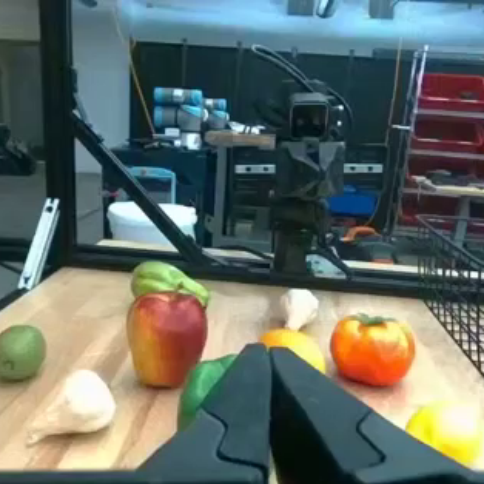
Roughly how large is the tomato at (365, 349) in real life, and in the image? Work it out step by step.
True size ≈ 7.6 cm
Edge pixels: (332, 344), (413, 357)
Size in the image = √((413 - 332)² + (357 - 344)²) = 82 px
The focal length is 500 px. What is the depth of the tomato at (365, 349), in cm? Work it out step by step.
Depth = focal length · true size / size in the image = 500 · 7.6 / 82 = 46.3 cm
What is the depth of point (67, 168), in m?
0.748
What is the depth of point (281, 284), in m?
0.768
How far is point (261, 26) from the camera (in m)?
4.716
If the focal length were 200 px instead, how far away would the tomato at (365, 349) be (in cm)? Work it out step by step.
Depth = focal length · true size / size in the image = 200 · 7.6 / 82 = 18.5 cm
